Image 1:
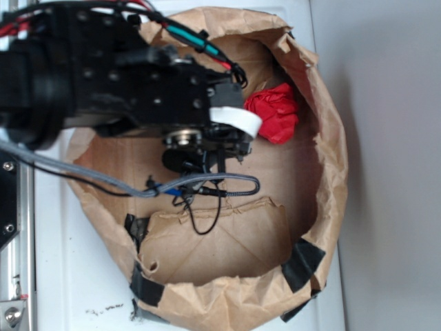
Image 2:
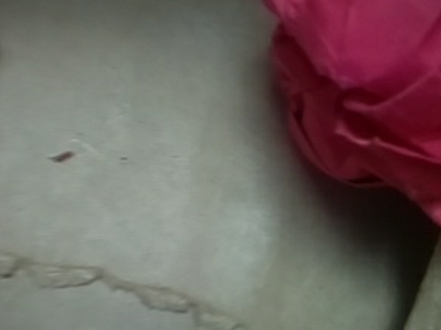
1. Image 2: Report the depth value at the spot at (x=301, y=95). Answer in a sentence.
The distance between the lens and the spot at (x=301, y=95) is 9.2 cm.
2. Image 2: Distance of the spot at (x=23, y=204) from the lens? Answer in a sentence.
The distance between the lens and the spot at (x=23, y=204) is 9.5 cm.
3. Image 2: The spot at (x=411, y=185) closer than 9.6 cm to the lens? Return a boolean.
true
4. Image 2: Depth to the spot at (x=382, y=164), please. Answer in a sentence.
From the look of it, the spot at (x=382, y=164) is 7.1 cm from the camera.
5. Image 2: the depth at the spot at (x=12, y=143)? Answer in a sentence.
The spot at (x=12, y=143) sits 9.7 cm from the camera.
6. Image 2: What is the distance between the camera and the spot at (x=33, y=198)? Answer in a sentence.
The spot at (x=33, y=198) sits 9.5 cm from the camera.
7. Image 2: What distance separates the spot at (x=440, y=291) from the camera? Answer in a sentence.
From where the picture was taken, the spot at (x=440, y=291) is about 9.6 cm away.
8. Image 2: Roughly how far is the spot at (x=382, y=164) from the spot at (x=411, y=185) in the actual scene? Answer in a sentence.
The estimated distance from the spot at (x=411, y=185) to the spot at (x=382, y=164) is 0.5 cm.
